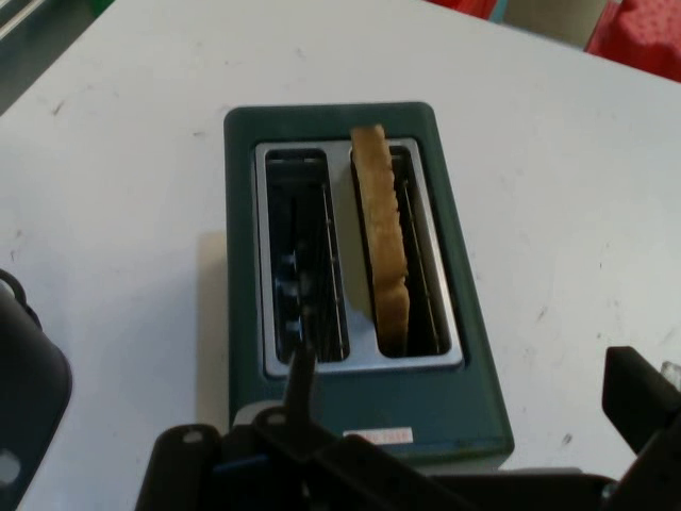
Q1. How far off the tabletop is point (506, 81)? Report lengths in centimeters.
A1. 0.0

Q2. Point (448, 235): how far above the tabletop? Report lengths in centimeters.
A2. 15.8

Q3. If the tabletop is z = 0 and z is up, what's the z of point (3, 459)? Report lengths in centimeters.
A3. 4.2

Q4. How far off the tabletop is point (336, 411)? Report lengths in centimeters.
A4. 15.9

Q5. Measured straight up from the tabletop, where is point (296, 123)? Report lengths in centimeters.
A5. 15.9

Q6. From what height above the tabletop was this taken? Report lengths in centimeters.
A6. 43.4

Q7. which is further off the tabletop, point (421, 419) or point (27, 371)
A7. point (421, 419)

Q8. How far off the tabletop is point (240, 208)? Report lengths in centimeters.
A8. 15.6

